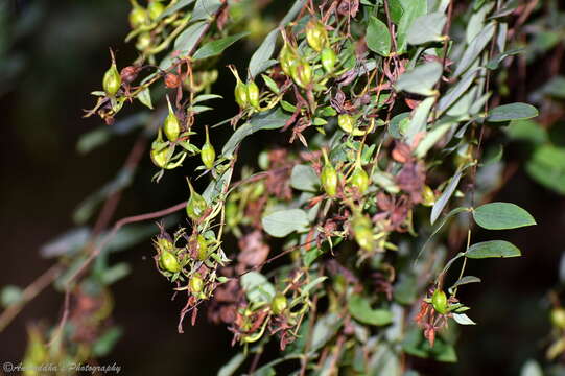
What distance is there between the green leaf near (253,127) and the oval green leaf near (502,216) in inches? Number only.
3.8

Give the depth of the green leaf near (253,127) relative to the camera. (in inches) Number only.
14.8

From the viewpoint of this shot, is the oval green leaf near (502,216) under 30 inches away? True or false?
true

Depth to the green seed capsule near (329,177), please. (in inches) Number only.
13.6

What distance is there between the green seed capsule near (329,177) and point (487,15) in inches? Number only.
4.9

Find the distance between point (330,108) and point (471,60). (in inches) Number only.
2.5

Could you estimate how far point (471,60) is from the camera in inches? Number only.
15.6

